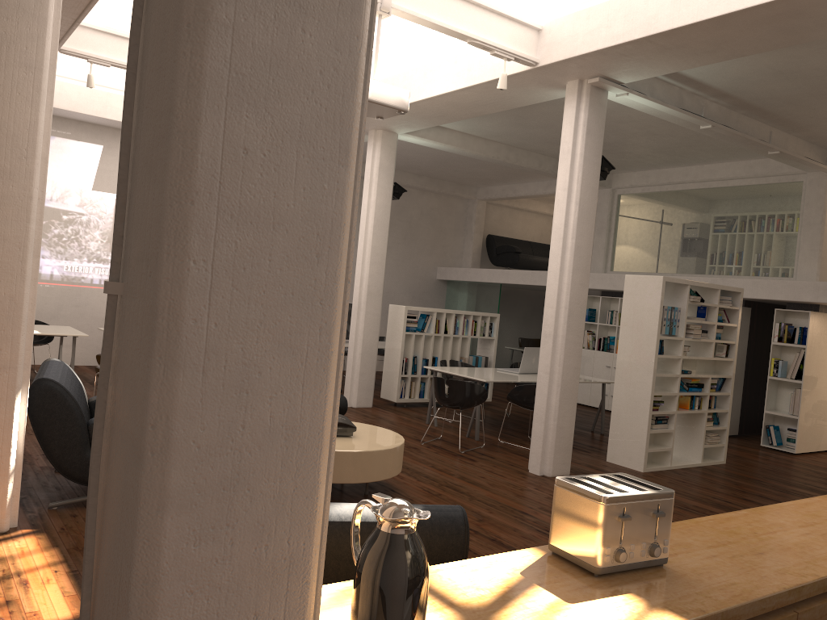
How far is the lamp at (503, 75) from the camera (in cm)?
838.8
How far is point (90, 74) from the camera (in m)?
10.121
